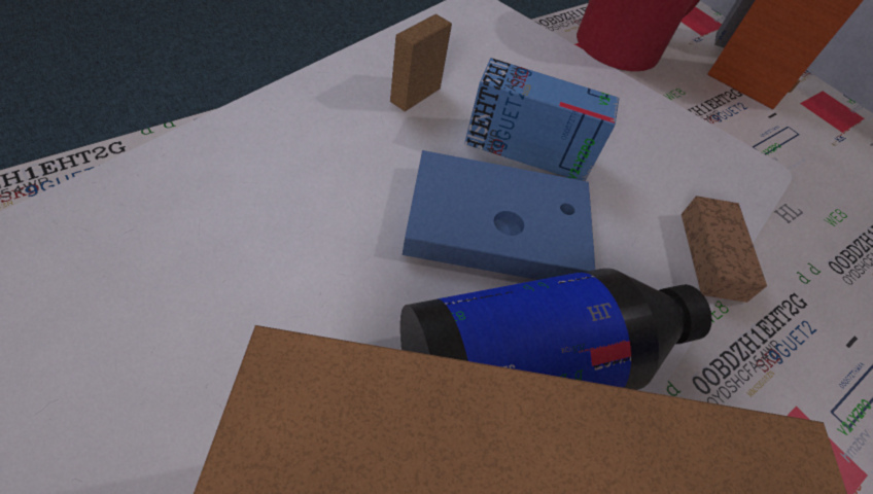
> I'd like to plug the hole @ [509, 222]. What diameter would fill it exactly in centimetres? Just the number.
1.9
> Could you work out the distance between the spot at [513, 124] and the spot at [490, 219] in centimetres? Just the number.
7.8
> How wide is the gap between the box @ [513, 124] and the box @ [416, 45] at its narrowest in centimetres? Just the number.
4.0
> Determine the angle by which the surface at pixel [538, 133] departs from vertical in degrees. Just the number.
0
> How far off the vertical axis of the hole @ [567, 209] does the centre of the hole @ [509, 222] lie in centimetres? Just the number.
4.2
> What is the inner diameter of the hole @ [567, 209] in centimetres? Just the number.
1.0
